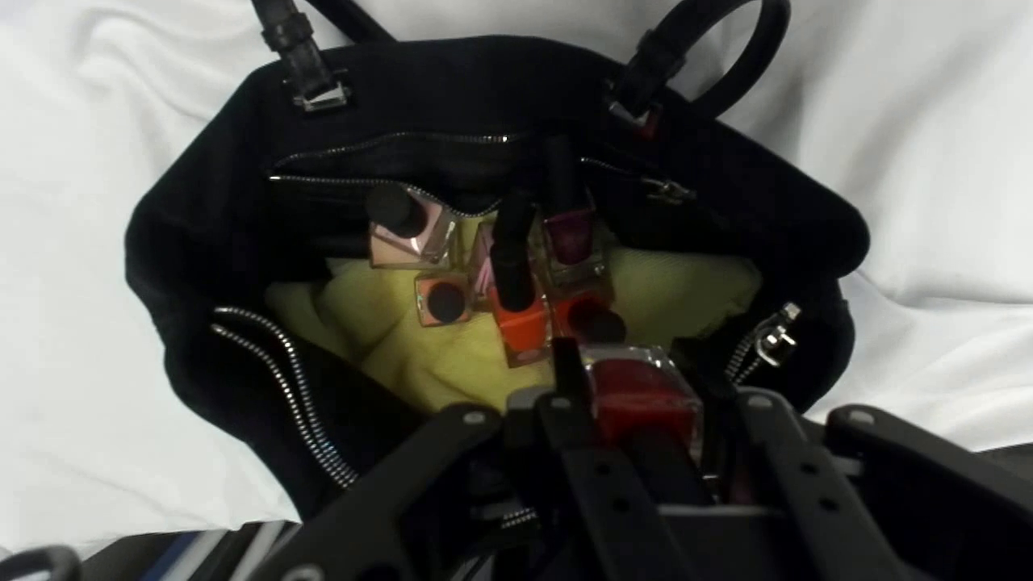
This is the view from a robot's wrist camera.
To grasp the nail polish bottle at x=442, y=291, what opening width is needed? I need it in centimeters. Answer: 2.6 centimeters
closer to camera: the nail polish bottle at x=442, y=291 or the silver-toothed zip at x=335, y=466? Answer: The silver-toothed zip
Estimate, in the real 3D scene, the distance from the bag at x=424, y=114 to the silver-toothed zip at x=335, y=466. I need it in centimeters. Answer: 15.0 centimeters
